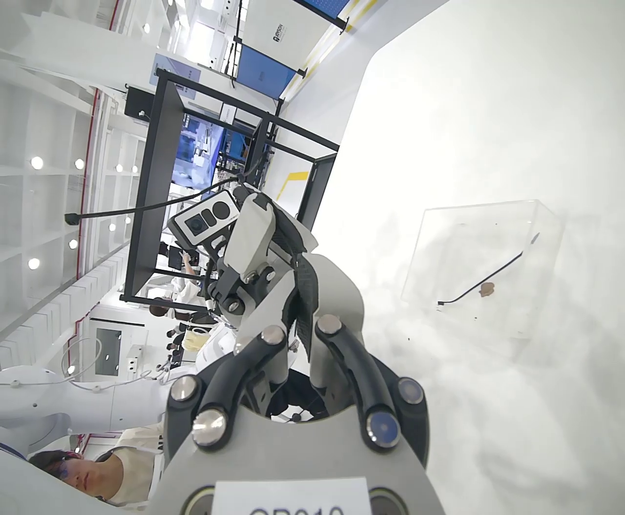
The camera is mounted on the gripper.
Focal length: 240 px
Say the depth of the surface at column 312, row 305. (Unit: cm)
9.6
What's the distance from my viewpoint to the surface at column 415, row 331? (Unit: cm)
25.7
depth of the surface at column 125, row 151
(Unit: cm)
365.2
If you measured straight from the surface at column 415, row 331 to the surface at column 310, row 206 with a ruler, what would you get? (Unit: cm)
86.2
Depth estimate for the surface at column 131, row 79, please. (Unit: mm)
2248
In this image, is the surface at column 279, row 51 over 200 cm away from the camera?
Yes
